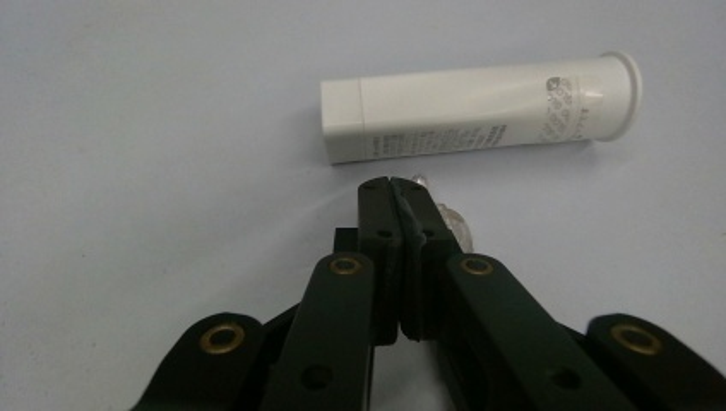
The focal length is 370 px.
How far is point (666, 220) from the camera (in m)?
0.115
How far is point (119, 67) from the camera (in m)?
0.137
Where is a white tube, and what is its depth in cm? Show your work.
Position in the image: (478, 107)
Edge pixels: (323, 121), (638, 93)
Apparent size = sqrt((638 - 323)^2 + (121 - 93)^2) = 316 px
Actual size: about 8.8 cm
Depth = focal length * actual size / apparent size = 370 * 8.8 / 316 = 10.3 cm
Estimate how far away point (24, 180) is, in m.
0.121
